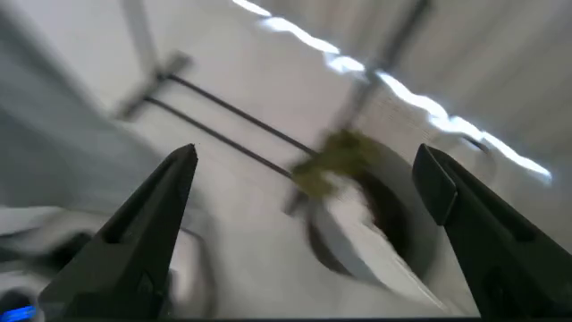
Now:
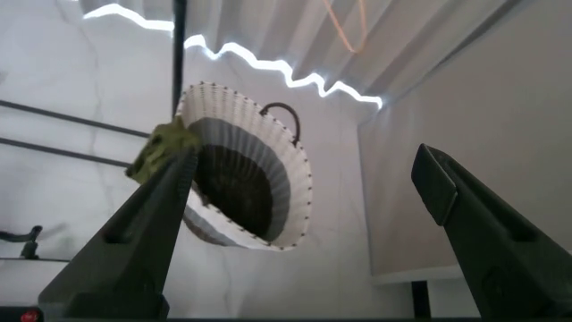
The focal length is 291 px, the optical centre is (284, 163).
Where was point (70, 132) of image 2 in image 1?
[229, 122]
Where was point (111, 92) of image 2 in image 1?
[269, 95]
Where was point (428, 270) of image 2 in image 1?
out of view
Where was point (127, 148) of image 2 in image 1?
[271, 148]
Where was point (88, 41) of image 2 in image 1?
[261, 49]
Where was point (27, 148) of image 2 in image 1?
[194, 126]
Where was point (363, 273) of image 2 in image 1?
out of view
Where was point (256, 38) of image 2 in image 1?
[414, 76]
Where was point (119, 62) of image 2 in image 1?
[281, 71]
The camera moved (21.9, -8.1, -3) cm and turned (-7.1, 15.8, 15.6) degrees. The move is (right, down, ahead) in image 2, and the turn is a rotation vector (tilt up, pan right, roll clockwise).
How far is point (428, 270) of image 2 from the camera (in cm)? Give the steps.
Same point in image 1: out of view, so can't triangulate
Depth: about 100.8 cm
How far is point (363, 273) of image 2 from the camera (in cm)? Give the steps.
Same point in image 1: out of view, so can't triangulate
Depth: about 123.7 cm
